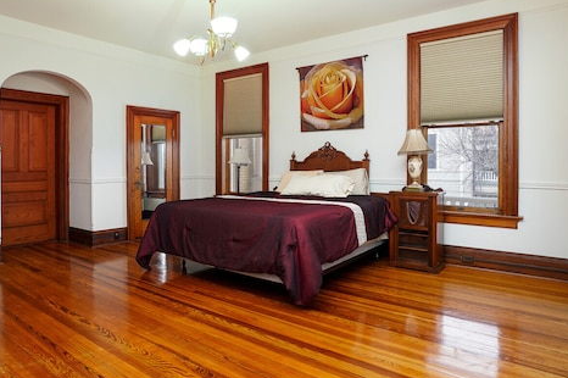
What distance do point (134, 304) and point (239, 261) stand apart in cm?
89

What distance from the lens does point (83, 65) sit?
499 cm

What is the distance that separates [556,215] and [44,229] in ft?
20.5

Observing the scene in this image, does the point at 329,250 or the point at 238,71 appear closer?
the point at 329,250

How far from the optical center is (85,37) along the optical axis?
16.3 ft

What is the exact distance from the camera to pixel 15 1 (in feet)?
12.4

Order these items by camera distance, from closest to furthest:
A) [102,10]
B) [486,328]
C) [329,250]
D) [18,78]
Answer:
[486,328] < [329,250] < [102,10] < [18,78]

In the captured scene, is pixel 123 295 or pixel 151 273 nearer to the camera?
pixel 123 295

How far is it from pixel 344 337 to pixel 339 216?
48.1 inches

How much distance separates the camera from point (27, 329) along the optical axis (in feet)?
8.42

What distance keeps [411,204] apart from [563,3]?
2403 mm

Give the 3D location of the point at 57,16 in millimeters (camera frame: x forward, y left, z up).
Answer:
(4218, 2589, 1972)

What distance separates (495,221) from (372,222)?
4.42 ft

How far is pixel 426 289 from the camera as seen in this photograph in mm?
3646

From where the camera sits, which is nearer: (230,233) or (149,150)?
(230,233)

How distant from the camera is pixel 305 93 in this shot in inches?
218

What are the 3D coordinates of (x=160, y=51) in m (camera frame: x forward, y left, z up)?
(5.70, 1.86, 2.06)

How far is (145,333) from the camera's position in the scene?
8.41 ft

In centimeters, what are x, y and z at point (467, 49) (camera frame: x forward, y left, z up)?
(444, -200, 154)

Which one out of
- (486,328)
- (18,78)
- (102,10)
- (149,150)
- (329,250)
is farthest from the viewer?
(149,150)

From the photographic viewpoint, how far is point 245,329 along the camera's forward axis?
2680mm

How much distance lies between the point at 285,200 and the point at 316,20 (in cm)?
220

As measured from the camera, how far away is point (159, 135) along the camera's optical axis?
19.9 feet
